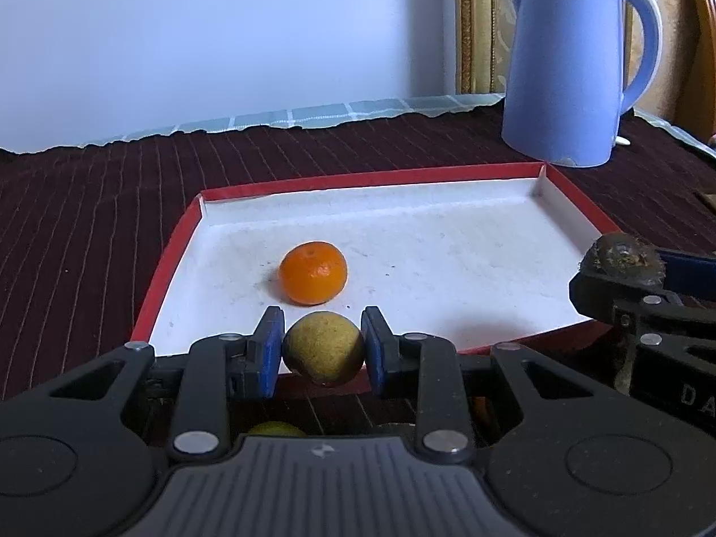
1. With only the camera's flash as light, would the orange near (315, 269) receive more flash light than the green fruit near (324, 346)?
No.
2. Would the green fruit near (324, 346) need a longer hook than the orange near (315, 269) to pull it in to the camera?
No.
